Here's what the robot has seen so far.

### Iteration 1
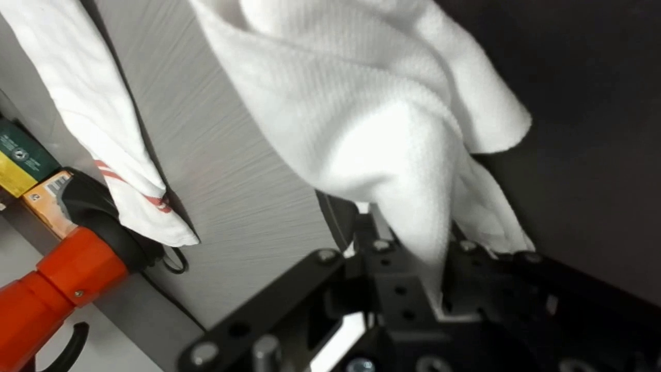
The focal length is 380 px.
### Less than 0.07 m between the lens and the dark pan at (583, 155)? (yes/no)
No.

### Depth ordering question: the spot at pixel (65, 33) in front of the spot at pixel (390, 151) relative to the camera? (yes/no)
No.

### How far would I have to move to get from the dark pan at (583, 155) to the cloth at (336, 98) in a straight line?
About 0.107 m.


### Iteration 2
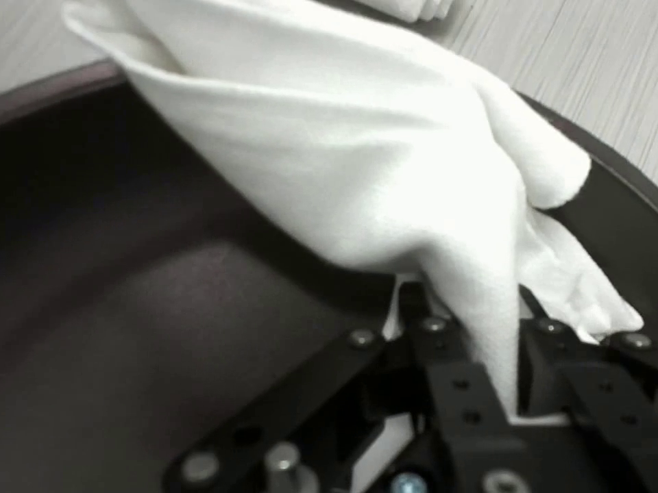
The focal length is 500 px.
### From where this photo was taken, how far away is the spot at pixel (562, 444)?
About 0.088 m.

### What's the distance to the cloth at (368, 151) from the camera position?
About 0.131 m.

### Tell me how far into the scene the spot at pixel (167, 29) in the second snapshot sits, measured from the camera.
About 0.132 m.

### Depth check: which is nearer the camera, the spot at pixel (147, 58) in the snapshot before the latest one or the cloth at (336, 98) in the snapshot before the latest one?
The cloth at (336, 98) in the snapshot before the latest one.

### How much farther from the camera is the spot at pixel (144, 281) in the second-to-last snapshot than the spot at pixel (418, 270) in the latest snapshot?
0.559 m.

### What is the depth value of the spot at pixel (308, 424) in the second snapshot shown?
About 0.092 m.

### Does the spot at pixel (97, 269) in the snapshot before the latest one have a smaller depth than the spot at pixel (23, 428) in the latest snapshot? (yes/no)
No.

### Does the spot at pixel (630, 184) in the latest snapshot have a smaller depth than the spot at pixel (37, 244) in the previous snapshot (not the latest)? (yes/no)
Yes.

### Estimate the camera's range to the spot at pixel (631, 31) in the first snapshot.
About 0.125 m.

